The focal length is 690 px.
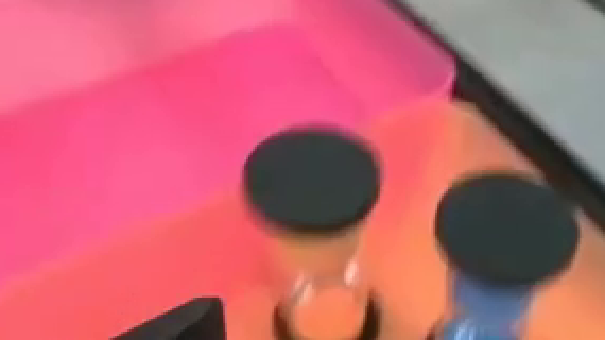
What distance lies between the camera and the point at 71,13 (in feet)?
1.323

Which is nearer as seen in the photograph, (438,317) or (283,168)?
(283,168)

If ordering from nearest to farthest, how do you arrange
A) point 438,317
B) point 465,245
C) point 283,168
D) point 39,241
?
point 465,245, point 283,168, point 438,317, point 39,241

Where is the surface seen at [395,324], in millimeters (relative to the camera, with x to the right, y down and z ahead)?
(42, 69, 302)

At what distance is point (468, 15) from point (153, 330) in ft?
6.298

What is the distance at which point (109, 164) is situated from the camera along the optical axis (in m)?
0.384

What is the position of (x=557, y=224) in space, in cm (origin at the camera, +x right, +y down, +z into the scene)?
(8.1, 1.7, 21.1)

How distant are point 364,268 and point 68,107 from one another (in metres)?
0.201

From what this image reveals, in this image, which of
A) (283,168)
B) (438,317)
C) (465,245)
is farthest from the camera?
(438,317)

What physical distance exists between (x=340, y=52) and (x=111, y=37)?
0.131m

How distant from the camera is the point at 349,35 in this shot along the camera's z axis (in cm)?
39.0

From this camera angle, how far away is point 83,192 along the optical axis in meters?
0.371

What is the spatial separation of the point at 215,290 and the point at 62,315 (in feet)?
0.204

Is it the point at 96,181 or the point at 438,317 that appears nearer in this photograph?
the point at 438,317

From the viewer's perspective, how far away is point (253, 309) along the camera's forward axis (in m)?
0.314

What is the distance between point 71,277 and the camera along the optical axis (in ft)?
0.856

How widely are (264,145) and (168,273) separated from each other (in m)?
0.077

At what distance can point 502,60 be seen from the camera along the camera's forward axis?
69.38 inches

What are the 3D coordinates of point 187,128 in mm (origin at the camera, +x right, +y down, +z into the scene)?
(-61, -22, 399)

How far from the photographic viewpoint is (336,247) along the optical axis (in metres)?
0.228

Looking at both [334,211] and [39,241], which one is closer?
[334,211]

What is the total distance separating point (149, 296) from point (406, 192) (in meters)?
0.128

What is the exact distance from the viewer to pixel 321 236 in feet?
0.720
